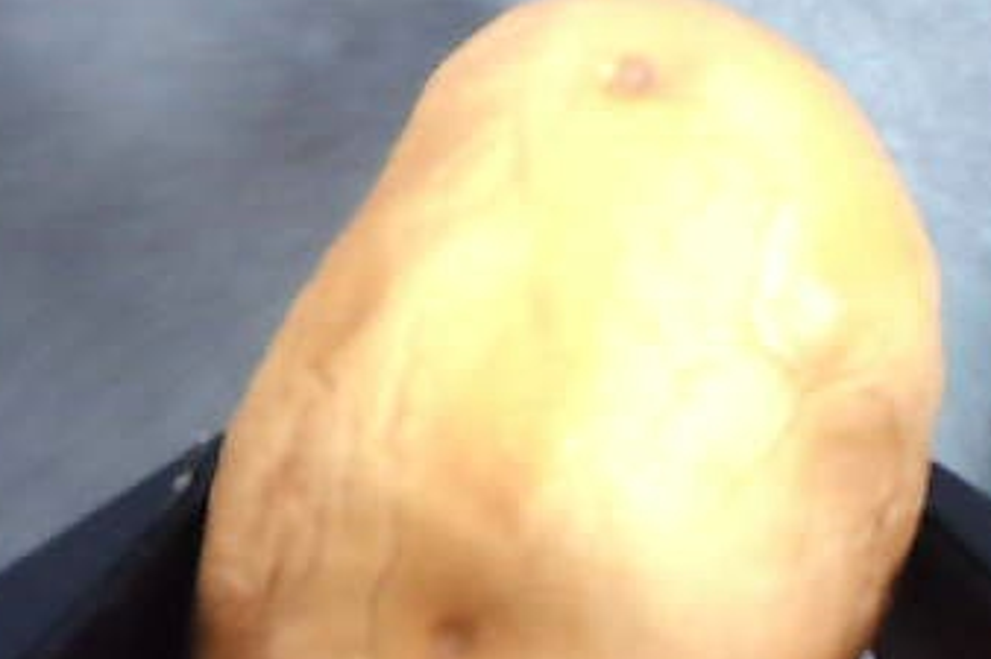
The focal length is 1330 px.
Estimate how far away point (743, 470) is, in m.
0.086
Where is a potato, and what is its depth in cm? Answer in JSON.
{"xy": [567, 496], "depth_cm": 8.3}
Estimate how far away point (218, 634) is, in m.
0.095
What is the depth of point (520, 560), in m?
0.083
